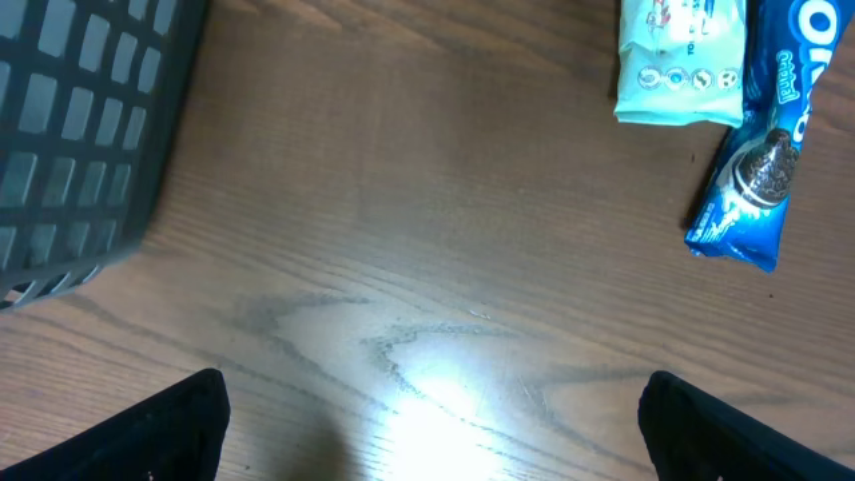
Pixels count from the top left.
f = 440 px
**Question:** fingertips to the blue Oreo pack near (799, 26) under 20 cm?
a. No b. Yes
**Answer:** a. No

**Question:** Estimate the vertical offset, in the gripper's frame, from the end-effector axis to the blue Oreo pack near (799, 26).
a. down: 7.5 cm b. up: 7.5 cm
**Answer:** b. up: 7.5 cm

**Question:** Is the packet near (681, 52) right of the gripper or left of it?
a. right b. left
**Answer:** a. right

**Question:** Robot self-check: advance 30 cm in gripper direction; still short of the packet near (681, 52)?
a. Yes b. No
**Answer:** b. No

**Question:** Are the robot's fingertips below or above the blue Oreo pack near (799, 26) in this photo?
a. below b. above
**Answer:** a. below

